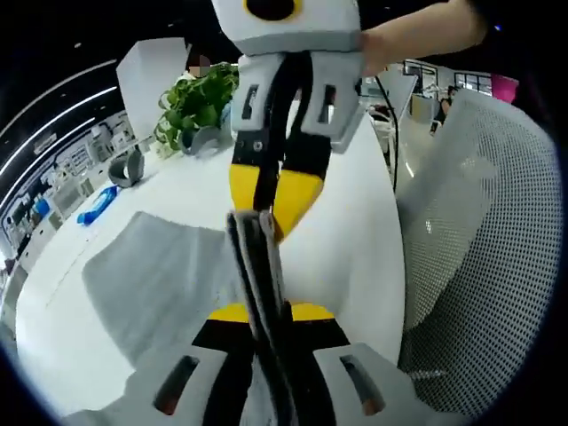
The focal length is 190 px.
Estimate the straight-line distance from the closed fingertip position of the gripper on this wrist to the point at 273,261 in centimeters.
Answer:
3.8

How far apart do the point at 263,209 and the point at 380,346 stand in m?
0.14

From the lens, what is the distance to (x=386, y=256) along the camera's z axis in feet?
0.54

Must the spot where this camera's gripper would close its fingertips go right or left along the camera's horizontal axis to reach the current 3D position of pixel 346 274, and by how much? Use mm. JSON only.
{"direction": "right", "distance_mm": 67}

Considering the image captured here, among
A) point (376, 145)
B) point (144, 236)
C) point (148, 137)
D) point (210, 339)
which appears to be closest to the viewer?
point (210, 339)

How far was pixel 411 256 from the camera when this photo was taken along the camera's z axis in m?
0.17

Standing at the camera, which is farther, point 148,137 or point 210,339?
point 148,137

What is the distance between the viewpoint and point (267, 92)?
97mm

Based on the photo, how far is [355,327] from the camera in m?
0.12

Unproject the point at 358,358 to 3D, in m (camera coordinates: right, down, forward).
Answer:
(0.028, 0.049, 0.046)

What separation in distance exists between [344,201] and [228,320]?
213 millimetres

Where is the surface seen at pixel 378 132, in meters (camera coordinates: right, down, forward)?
(0.500, -0.409, 0.760)

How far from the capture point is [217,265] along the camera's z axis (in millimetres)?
190

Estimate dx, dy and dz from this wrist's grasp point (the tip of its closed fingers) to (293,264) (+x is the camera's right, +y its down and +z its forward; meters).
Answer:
(0.019, -0.003, 0.055)

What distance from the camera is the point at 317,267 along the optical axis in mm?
172

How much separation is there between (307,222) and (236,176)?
0.14 metres

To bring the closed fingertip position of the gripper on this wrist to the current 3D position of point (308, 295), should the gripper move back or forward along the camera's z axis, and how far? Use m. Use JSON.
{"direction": "forward", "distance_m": 0.026}

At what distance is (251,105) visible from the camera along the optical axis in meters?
0.10

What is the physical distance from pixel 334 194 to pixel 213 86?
52.9 centimetres

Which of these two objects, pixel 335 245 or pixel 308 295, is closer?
pixel 308 295

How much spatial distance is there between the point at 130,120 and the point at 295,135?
4.22 meters

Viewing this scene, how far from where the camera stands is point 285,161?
0.10 m

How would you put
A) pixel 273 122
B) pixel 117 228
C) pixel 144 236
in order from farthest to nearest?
pixel 117 228
pixel 144 236
pixel 273 122

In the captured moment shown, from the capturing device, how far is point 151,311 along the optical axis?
0.15 meters

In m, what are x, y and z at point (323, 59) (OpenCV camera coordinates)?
(0.028, -0.094, 0.081)

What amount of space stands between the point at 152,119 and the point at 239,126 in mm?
3410

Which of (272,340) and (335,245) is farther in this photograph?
(335,245)
